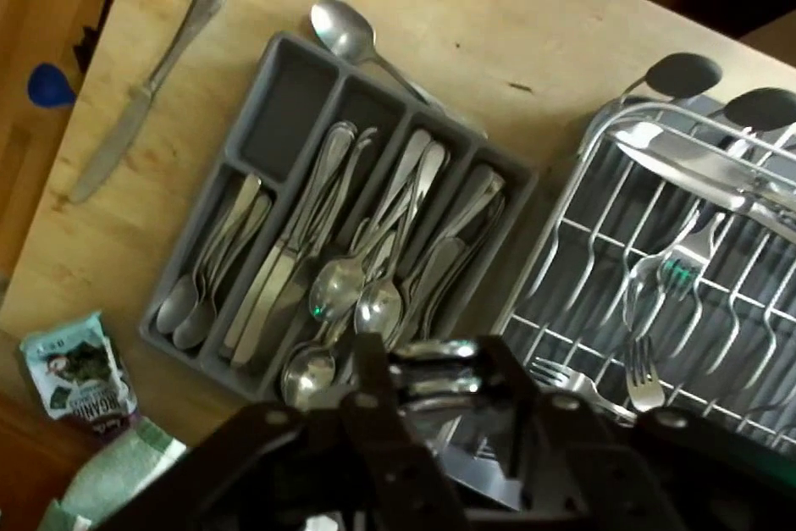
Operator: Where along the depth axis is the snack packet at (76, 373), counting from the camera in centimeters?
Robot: It's roughly 61.0 cm from the lens.
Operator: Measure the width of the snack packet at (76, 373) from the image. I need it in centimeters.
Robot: 9.0 cm
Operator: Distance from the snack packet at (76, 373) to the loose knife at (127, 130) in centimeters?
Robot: About 24.1 cm apart.
